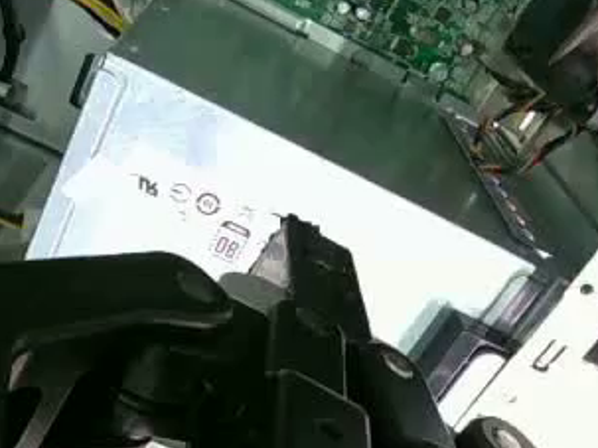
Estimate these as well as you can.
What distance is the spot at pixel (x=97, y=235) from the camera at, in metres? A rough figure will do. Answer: Estimated at 0.22 metres.
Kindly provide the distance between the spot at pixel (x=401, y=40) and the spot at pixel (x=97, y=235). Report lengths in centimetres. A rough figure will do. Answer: Somewhere around 18 centimetres.
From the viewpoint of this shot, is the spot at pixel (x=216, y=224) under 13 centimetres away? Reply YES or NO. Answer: NO.
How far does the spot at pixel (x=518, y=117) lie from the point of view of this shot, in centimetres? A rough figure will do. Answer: I'd say 31 centimetres.
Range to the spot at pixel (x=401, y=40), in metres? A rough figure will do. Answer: 0.34 metres or so.
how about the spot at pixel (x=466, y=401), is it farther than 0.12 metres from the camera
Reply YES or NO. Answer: YES.
